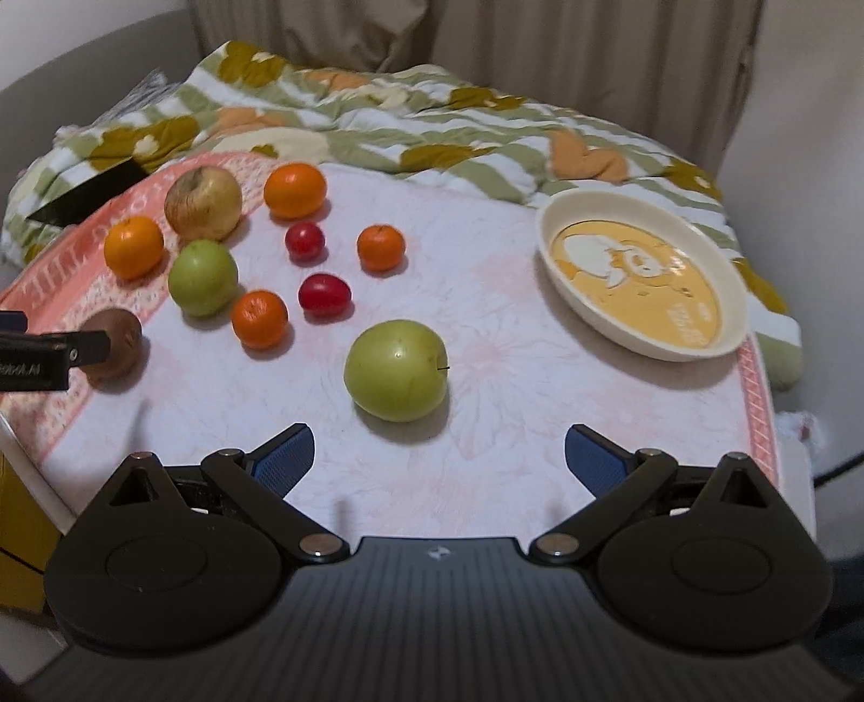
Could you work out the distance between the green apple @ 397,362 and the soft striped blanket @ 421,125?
About 88 cm
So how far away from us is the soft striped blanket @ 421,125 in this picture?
About 90 cm
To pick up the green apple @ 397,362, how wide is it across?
About 5 cm
